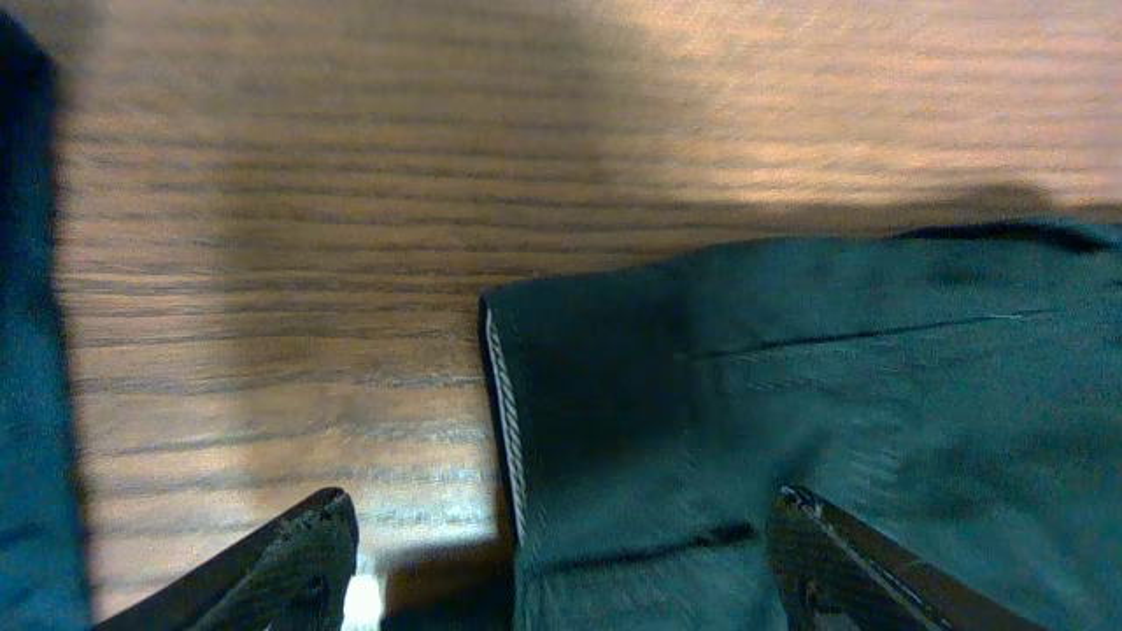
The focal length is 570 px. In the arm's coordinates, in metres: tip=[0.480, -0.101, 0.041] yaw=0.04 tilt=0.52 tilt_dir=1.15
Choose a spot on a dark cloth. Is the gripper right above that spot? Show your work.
Dark cloth: pixel (44, 598)
Where the gripper would land: (534, 482)
Error right in the image ≈ -0.095 m
Error up in the image ≈ -0.024 m
Image right, in the arm's axes = (cos(yaw), sin(yaw)) = (cos(0.04), sin(0.04)) = (0.999, 0.040)
Image up, in the arm's axes = (-sin(yaw), cos(yaw)) = (-0.040, 0.999)
Move = error right · image right + error up · image up = -0.095 · (0.999, 0.040) + (-0.024) · (-0.040, 0.999) = (-0.094, -0.028) m
New position = tip + move = (0.480, -0.101) + (-0.094, -0.028) = (0.386, -0.129) m
Distance to move = √((-0.094)² + (-0.028)²) = 0.098 m
Lined up (within 0.02 m)? 0.098 ≥ 0.02, so no
